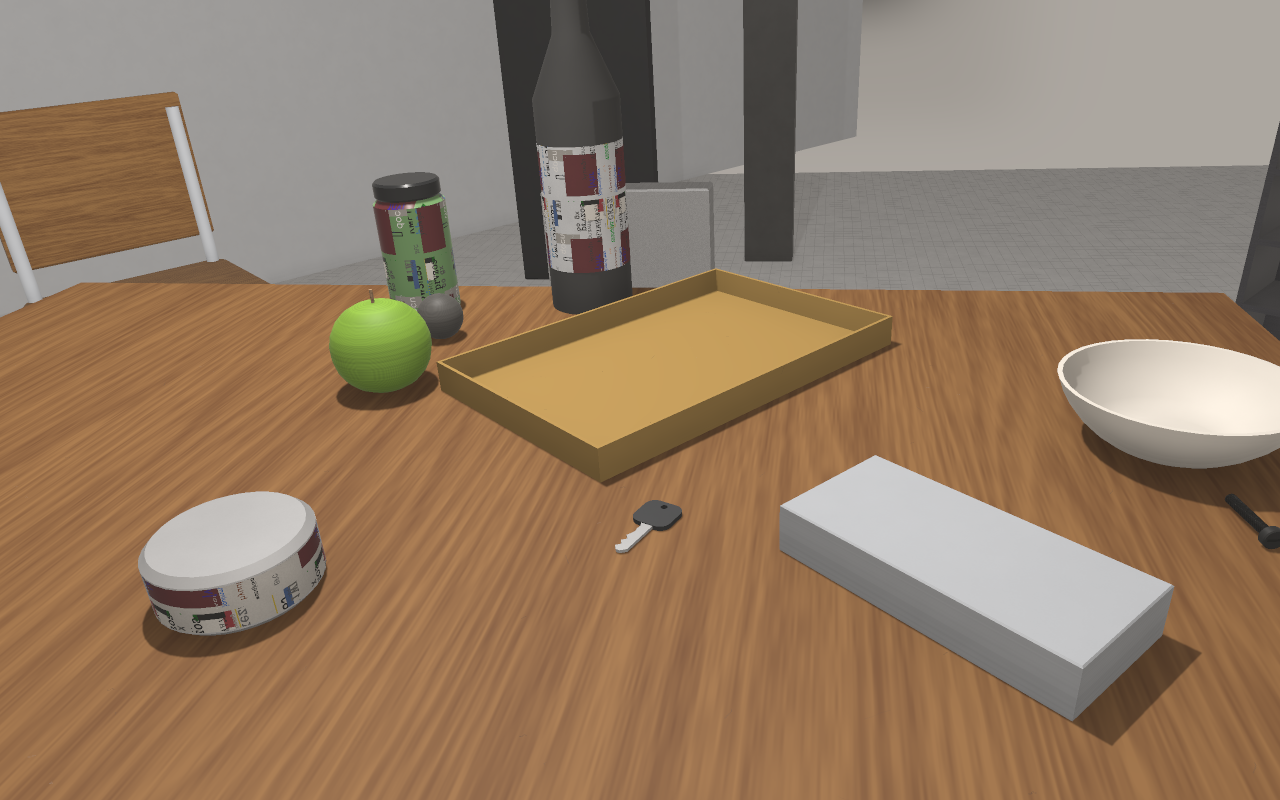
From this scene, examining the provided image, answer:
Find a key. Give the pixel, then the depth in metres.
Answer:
[649, 521], 0.502 metres

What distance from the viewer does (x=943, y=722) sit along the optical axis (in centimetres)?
36.3

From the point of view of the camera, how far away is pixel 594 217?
781mm

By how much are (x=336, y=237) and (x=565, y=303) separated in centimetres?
313.4

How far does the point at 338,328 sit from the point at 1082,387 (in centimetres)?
51.5

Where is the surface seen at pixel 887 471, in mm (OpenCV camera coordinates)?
(134, 39, 486)

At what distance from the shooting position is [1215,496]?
498 mm

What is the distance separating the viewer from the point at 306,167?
11.507 feet

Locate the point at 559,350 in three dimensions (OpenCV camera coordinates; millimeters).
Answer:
(-66, -41, 737)

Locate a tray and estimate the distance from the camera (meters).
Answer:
(659, 366), 0.696 meters

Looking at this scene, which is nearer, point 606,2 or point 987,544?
point 987,544

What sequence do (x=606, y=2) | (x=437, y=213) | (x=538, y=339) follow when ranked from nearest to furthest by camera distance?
(x=538, y=339), (x=437, y=213), (x=606, y=2)

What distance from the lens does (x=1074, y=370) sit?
580 mm

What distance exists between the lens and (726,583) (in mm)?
452

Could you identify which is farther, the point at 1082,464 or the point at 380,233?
the point at 380,233

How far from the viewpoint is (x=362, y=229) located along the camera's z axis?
3.733 metres

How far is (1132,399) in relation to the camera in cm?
58.8

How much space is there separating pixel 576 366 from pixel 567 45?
0.267 m

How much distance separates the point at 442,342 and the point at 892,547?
47.3 centimetres
